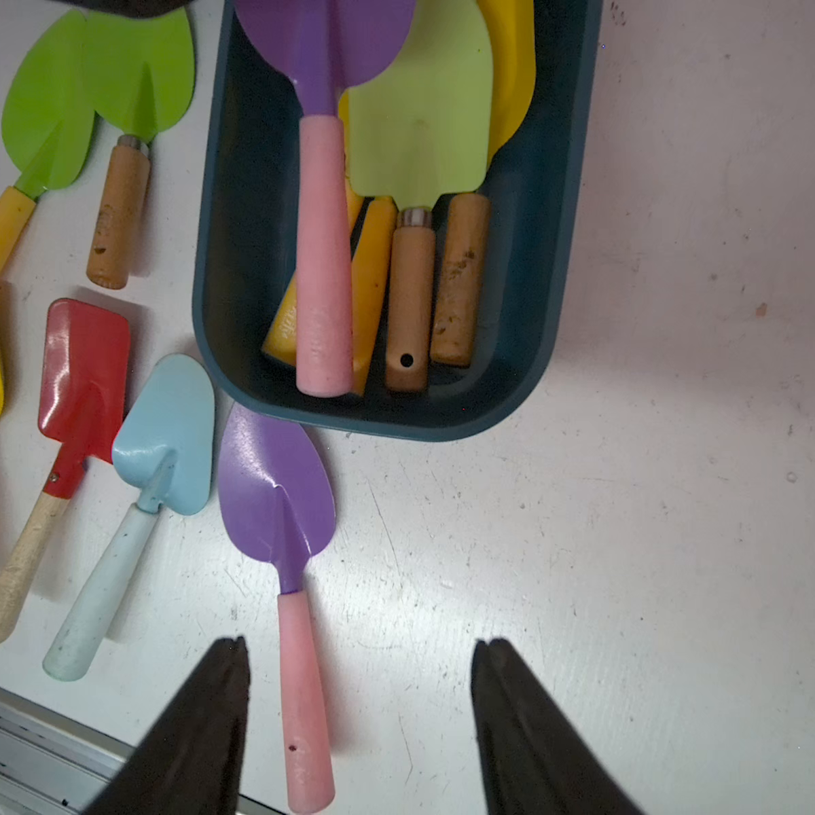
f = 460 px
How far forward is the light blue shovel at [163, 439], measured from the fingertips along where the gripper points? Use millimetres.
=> 184 millimetres
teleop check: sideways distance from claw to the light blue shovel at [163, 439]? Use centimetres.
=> left 13.3 centimetres
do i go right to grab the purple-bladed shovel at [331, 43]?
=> no
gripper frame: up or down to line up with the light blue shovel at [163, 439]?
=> down
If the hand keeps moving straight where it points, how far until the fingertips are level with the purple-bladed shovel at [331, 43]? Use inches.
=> 6.1 inches
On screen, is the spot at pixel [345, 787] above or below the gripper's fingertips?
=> below
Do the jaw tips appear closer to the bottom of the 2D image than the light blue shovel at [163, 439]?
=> yes
